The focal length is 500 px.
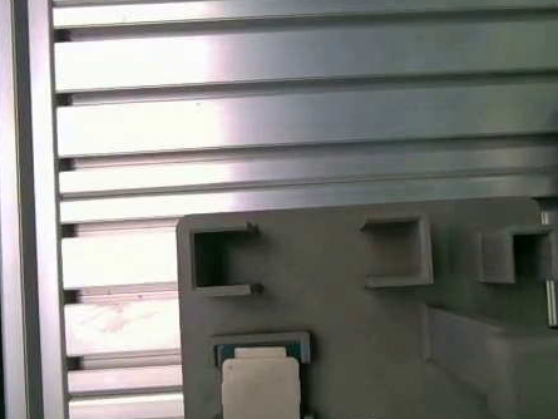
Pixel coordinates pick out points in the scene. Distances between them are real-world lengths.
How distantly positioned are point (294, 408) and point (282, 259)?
0.277ft

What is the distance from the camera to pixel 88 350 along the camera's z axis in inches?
11.85

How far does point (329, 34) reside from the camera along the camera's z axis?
0.313 meters

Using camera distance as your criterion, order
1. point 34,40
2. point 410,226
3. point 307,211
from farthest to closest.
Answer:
point 34,40, point 307,211, point 410,226

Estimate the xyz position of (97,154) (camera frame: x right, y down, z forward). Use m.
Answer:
(-0.109, -0.032, 0.314)

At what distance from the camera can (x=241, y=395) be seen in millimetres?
270

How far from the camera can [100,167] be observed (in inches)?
12.36

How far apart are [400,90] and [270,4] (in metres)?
0.097

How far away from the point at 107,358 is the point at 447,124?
249 mm

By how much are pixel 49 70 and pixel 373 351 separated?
0.849ft

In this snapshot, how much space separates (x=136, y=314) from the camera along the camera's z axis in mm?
301

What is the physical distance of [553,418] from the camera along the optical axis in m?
0.142

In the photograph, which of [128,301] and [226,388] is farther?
[128,301]

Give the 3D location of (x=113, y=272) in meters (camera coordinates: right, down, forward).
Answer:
(-0.099, 0.038, 0.305)

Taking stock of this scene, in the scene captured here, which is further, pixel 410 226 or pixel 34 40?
pixel 34 40

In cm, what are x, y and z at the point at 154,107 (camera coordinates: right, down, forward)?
(-7.5, -6.1, 31.5)

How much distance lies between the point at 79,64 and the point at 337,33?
0.522 feet

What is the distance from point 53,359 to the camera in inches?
11.85

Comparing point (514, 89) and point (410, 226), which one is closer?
point (410, 226)

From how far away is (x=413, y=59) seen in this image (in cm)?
30.8

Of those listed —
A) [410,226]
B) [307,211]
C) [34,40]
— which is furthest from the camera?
[34,40]

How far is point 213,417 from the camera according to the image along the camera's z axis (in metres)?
0.282
